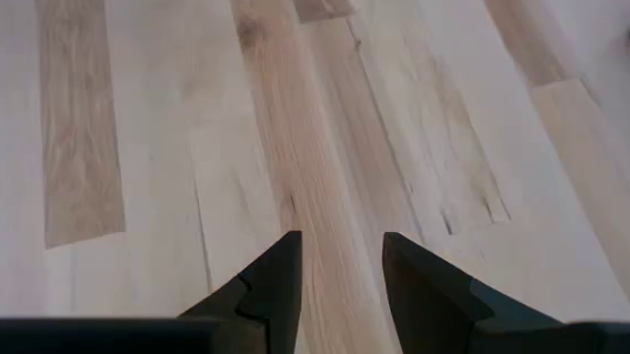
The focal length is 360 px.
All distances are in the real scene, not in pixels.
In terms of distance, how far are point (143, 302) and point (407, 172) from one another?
167 mm

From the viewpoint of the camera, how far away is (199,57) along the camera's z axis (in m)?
0.24

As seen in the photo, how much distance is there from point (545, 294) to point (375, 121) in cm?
13.7

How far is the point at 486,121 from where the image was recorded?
0.23 m

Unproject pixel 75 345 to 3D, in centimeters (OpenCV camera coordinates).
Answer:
(-2.4, 1.7, 3.5)

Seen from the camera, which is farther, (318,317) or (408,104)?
(408,104)

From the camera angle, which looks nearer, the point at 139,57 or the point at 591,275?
the point at 591,275

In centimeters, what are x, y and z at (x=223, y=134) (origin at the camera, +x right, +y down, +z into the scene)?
(-5.7, -2.6, 22.4)

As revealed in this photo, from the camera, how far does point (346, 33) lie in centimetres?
24.9

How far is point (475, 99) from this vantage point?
0.23 metres

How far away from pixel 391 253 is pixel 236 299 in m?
0.05

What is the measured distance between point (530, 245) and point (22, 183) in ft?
0.99

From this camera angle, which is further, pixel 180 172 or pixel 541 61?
pixel 541 61

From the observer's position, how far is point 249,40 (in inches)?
9.69

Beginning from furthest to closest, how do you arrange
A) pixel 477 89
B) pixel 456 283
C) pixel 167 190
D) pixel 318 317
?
pixel 477 89, pixel 167 190, pixel 318 317, pixel 456 283

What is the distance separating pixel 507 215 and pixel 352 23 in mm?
160

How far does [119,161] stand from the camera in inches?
8.59

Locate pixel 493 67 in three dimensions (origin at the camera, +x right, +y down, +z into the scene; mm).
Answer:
(119, -73, 242)

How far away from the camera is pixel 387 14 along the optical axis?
0.833 ft

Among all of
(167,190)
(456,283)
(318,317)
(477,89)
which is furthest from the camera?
(477,89)

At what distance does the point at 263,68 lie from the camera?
239mm

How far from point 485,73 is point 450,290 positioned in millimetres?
212

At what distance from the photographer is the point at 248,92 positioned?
0.23 meters
